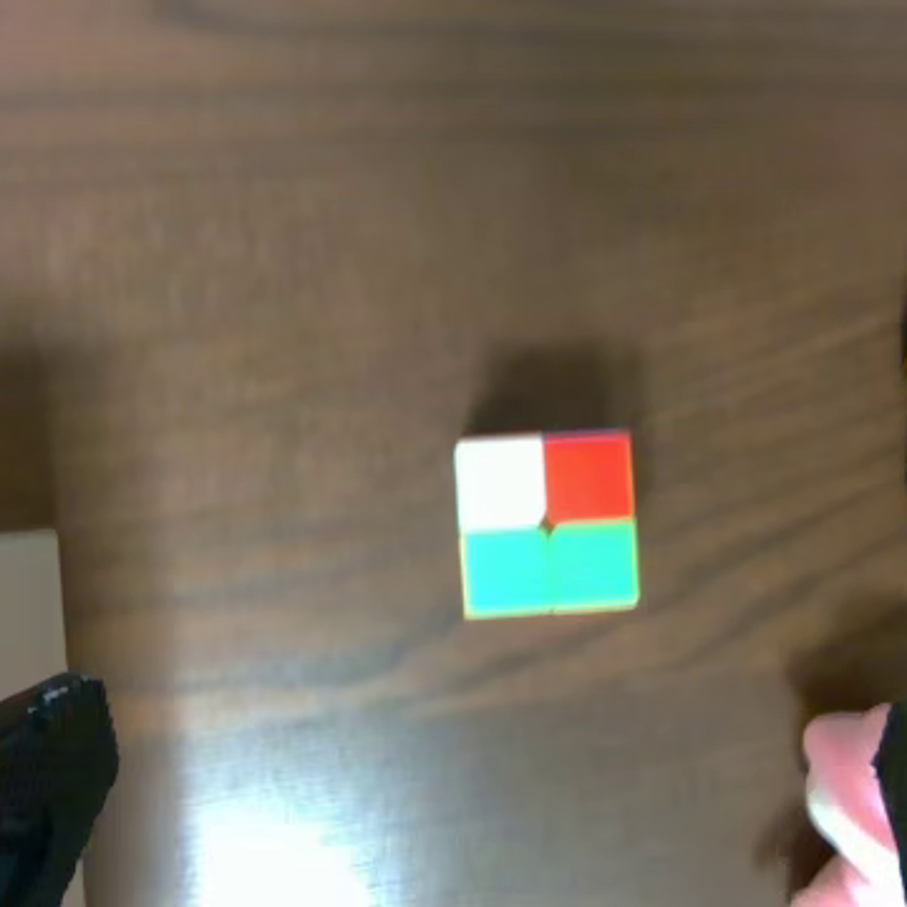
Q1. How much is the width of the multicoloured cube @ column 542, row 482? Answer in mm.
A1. 50 millimeters

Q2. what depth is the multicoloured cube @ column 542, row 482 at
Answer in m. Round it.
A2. 0.23 meters

